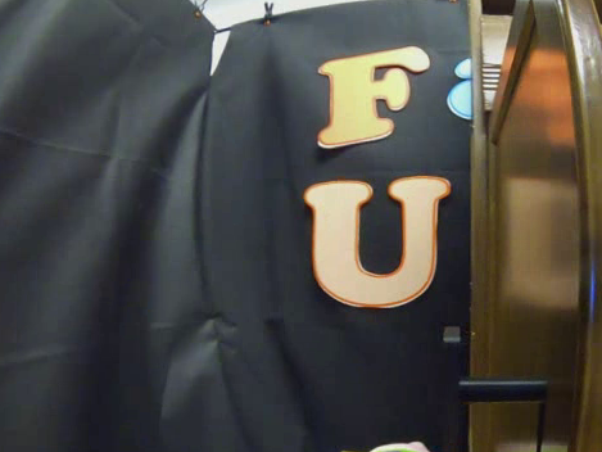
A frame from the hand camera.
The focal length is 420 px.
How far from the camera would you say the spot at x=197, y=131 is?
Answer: 1.031 meters
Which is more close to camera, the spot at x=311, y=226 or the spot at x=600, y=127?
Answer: The spot at x=600, y=127
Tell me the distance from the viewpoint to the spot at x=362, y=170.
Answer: 0.960 meters
